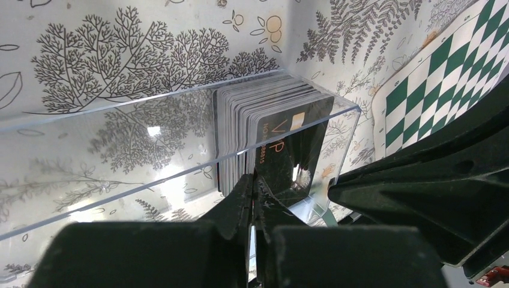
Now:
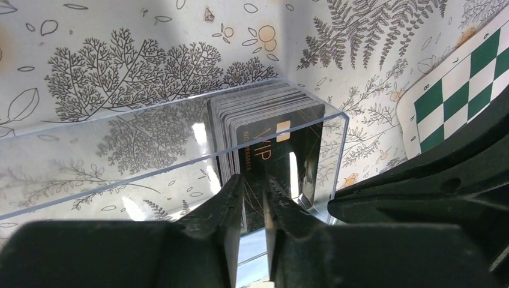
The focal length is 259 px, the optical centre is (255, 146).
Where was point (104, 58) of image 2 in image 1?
[106, 40]
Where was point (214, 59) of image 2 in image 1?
[222, 47]
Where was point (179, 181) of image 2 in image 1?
[175, 177]
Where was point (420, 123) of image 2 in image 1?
[388, 116]
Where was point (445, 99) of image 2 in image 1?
[408, 95]
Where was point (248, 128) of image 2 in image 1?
[269, 120]
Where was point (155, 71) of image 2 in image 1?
[160, 58]
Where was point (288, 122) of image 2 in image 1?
[302, 114]
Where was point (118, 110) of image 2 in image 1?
[116, 100]
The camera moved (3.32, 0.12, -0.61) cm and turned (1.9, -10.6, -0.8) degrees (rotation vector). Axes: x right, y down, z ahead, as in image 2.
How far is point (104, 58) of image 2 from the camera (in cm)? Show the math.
In image 1: (106, 40)
Lens distortion: small
With the camera's turn undone = (106, 40) rotated by (-1.9, 10.6, 0.8) degrees = (167, 56)
Shift in x = 167 - 104 = 63 px
Pixels from centre = 167 - 255 = -88 px
Depth = (focal length * move right - pixels from centre * move ahead) / shift = (259 * 3.32 - (-88) * (-0.61)) / 63 = (859.88 - 53.68) / 63 = 806.2 / 63 = 12.8 cm
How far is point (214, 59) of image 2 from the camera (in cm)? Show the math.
In image 1: (222, 47)
Lens distortion: small
With the camera's turn undone = (222, 47) rotated by (-1.9, 10.6, 0.8) degrees = (272, 57)
Shift in x = 272 - 214 = 58 px
Pixels from centre = 272 - 255 = 17 px
Depth = (focal length * move right - pixels from centre * move ahead) / shift = (259 * 3.32 - 17 * (-0.61)) / 58 = (859.88 - (-10.37)) / 58 = 870.25 / 58 = 15.0 cm
